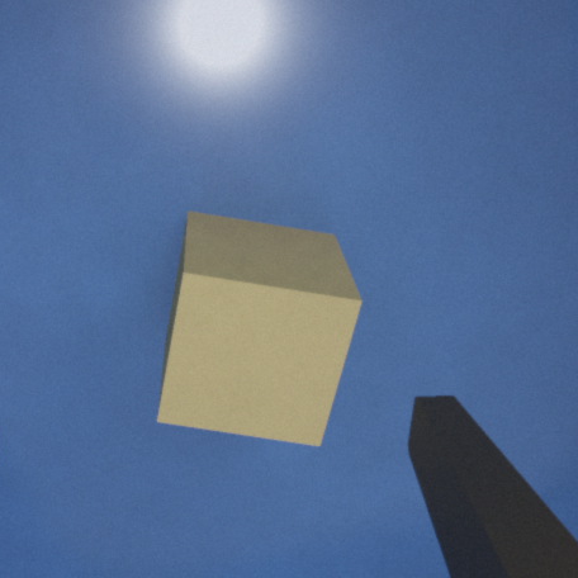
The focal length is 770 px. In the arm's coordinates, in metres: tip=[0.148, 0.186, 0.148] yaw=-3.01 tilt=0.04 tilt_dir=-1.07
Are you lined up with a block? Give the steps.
Block: pixel (256, 330)
Where the gripper would land: (201, 296)
Gap right in the picture ≈ 0.014 m
Gap up in the picture ≈ -0.010 m
Picture right, in the arm's axes = (cos(yaw), sin(yaw)) = (cos(-3.01), sin(-3.01)) = (-0.991, -0.131)
Picture up, in the arm's axes = (-sin(yaw), cos(yaw)) = (0.131, -0.991)
Move = gap right × picture right + gap up × picture up = 0.014 × (-0.991, -0.131) + (-0.010) × (0.131, -0.991) = (-0.015, 0.008) m
Goal = tip + move = (0.148, 0.186) + (-0.015, 0.008) = (0.133, 0.194) m
Length of the move = √((-0.015)² + 0.008²) = 0.017 m
Lined up (within 0.02 m)? 0.017 < 0.02, so yes
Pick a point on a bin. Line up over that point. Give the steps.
Bin: pixel (64, 179)
Where the gripper would land: (201, 296)
Gap right in the picture ≈ -0.041 m
Gap up in the picture ≈ 0.017 m
Picture right, in the arm's axes = (cos(yaw), sin(yaw)) = (cos(-3.01), sin(-3.01)) = (-0.991, -0.131)
Picture up, in the arm's axes = (-sin(yaw), cos(yaw)) = (0.131, -0.991)
Move = gap right × picture right + gap up × picture up = -0.041 × (-0.991, -0.131) + 0.017 × (0.131, -0.991) = (0.043, -0.011) m
Goal = tip + move = (0.148, 0.186) + (0.043, -0.011) = (0.191, 0.175) m
Length of the move = √(0.043² + (-0.011)²) = 0.044 m
Already lined up (within 0.02 m)? 0.044 ≥ 0.02, so no
